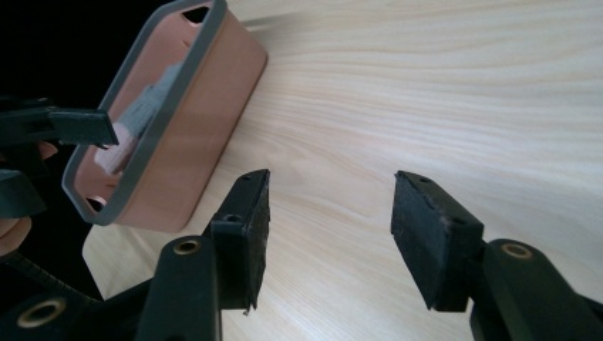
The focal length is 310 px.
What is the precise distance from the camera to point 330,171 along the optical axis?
254mm

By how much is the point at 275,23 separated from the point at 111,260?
1.281 ft

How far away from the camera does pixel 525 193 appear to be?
0.167m

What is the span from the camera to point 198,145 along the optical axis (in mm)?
329

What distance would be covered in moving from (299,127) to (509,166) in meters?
0.175

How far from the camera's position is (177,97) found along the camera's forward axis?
29.6cm

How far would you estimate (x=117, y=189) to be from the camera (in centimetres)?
27.7

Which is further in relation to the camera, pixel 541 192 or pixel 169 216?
pixel 169 216

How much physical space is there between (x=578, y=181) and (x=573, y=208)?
0.047 ft

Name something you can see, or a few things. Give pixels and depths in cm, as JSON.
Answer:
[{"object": "tub", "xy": [185, 120], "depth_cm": 31.0}]

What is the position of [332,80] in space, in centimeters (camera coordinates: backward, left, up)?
(-29.3, -2.9, 8.6)

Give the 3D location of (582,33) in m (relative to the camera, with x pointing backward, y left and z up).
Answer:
(-0.179, -0.163, 0.080)

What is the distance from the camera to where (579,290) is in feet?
0.462

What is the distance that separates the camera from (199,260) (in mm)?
64

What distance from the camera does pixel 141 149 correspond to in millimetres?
283

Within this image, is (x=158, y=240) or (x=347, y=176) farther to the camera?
(x=158, y=240)

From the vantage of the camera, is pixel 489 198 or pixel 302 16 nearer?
pixel 489 198

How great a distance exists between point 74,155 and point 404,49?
415mm
